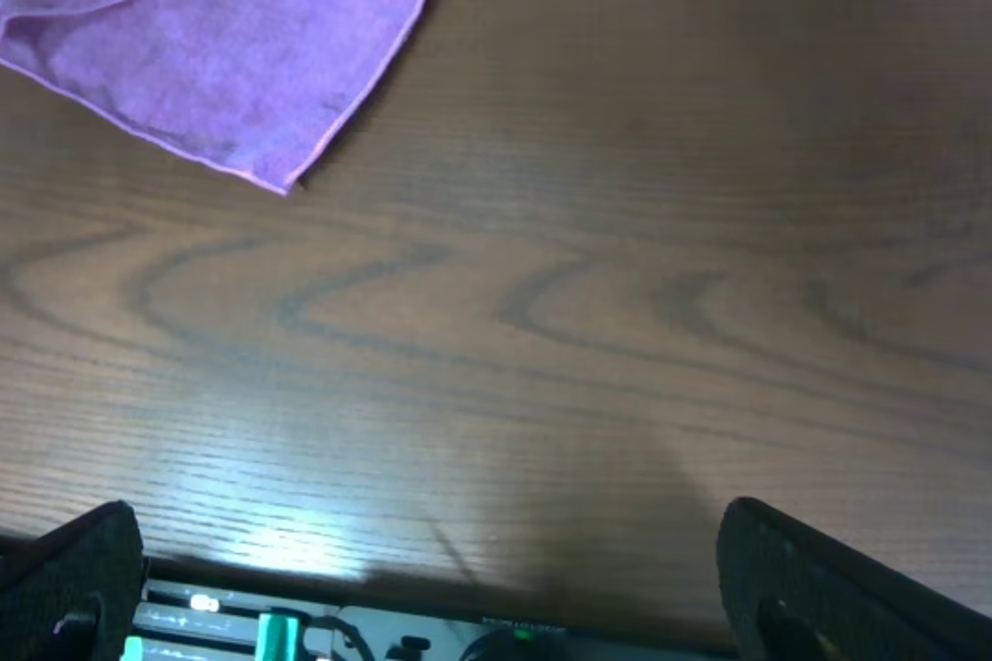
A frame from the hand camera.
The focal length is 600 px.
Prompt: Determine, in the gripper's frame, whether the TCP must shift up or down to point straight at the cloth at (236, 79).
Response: up

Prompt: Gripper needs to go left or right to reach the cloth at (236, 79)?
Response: left

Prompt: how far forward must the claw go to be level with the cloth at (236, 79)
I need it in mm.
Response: 338 millimetres

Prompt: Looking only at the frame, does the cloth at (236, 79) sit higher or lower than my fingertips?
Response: higher

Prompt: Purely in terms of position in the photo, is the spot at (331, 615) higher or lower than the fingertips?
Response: lower

